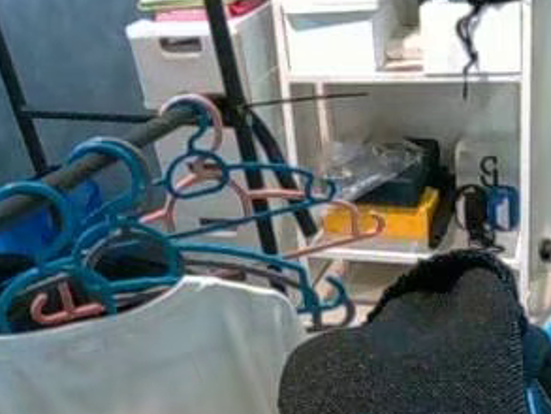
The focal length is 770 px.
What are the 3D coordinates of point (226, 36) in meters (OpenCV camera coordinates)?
(-0.041, -0.151, 0.695)

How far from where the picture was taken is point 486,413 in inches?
3.01

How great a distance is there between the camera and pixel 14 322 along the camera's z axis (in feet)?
1.721

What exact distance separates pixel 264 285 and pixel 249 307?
1.54 inches

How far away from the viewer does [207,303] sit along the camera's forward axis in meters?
0.562

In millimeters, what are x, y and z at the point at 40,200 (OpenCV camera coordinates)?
(-146, -4, 509)

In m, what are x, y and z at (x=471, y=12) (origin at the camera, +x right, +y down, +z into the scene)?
(0.402, -0.401, 1.548)

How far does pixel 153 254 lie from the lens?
0.599 meters

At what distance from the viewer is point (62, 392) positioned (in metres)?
0.540

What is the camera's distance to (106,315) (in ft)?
1.810

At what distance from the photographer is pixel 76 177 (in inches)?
21.63

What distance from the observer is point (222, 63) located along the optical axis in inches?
27.84

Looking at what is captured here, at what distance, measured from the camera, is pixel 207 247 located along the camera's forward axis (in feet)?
1.934
